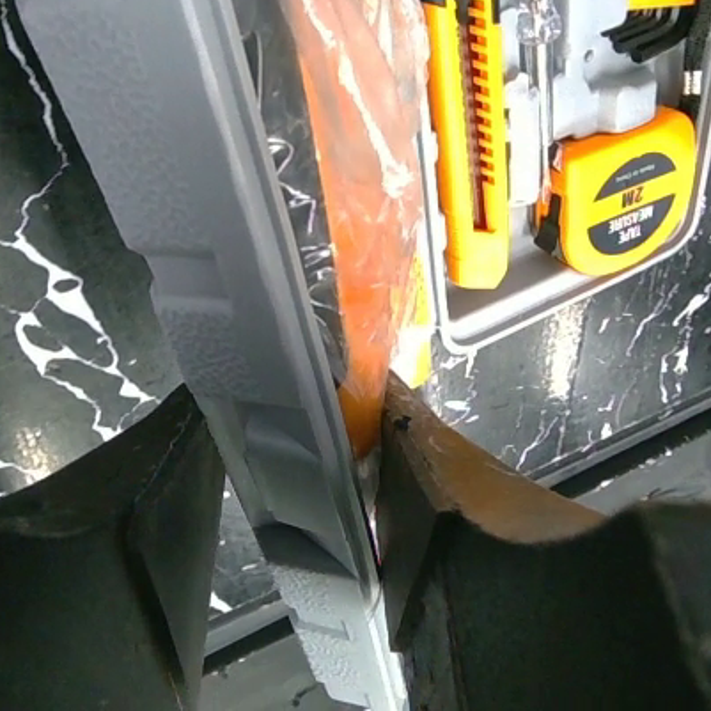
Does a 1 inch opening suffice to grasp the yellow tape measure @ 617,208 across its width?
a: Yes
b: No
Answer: b
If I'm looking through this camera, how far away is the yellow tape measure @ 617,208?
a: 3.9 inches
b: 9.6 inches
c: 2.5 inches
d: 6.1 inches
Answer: b
